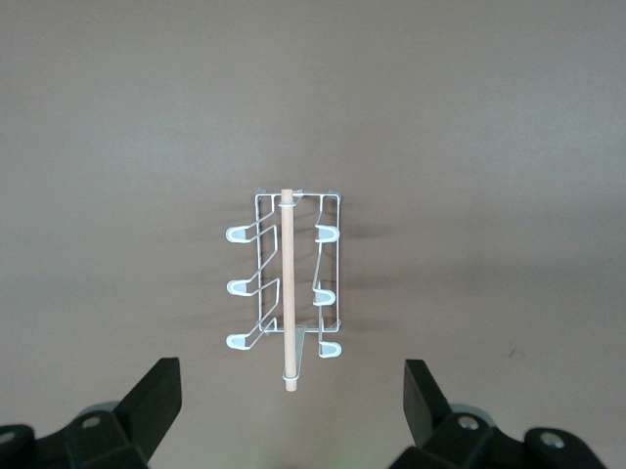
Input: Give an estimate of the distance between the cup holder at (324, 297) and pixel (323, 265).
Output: They're about 155 mm apart.
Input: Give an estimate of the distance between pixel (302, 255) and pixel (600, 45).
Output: They're about 544 mm apart.
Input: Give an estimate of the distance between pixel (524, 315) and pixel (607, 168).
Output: They're about 263 mm apart.
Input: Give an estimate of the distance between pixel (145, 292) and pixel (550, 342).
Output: They're about 687 mm apart.
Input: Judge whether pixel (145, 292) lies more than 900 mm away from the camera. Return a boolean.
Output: False
